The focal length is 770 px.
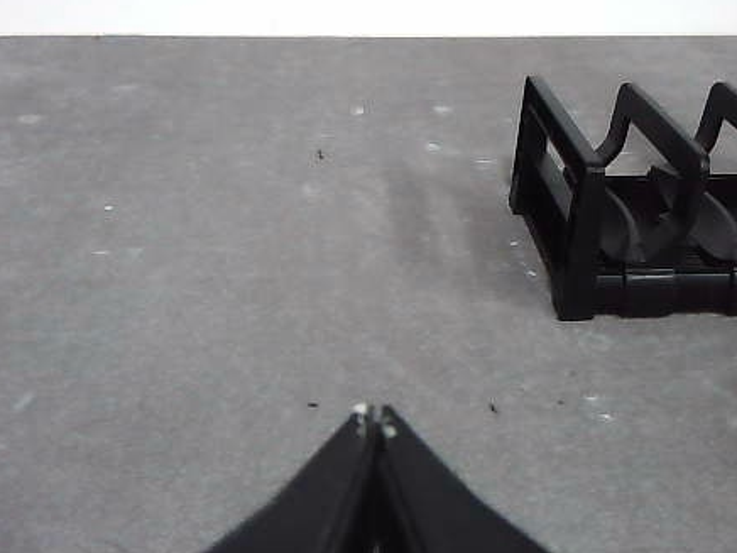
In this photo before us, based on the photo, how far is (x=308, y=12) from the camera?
744 mm

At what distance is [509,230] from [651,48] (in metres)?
0.40

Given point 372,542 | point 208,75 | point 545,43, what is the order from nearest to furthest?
point 372,542 < point 208,75 < point 545,43

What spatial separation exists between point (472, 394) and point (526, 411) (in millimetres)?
23

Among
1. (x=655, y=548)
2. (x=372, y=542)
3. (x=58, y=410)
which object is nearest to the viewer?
(x=372, y=542)

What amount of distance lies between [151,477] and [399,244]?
19.1 cm

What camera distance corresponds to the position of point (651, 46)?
0.73 meters

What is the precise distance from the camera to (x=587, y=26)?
767mm

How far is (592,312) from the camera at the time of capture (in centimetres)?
35.9

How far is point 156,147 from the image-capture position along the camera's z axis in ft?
1.70

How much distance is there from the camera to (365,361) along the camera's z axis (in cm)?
33.4

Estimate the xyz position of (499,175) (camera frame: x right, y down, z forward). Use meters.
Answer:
(0.084, -0.065, 0.491)

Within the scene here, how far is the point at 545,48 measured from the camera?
725 mm

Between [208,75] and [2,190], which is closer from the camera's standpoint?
[2,190]

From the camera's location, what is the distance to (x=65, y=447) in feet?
0.95

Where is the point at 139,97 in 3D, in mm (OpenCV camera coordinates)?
(-178, -139, 599)

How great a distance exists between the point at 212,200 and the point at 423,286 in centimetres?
14.8

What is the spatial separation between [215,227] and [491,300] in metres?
0.16

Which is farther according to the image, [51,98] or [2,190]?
[51,98]

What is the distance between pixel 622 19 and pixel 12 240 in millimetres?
614

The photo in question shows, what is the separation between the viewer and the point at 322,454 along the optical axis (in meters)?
0.11

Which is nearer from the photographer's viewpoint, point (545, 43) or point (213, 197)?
point (213, 197)

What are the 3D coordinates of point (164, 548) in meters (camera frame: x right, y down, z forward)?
(-0.067, 0.089, 0.252)
